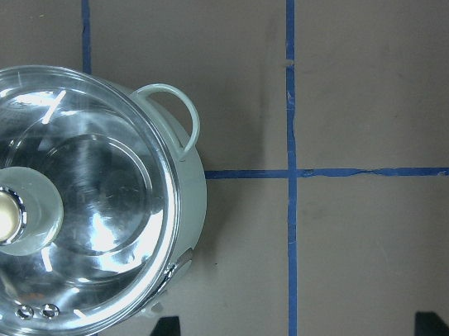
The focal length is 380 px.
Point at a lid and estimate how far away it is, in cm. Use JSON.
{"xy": [99, 209], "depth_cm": 42.3}
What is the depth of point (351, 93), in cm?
45.0
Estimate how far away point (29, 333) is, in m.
0.34
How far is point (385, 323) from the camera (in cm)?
46.5
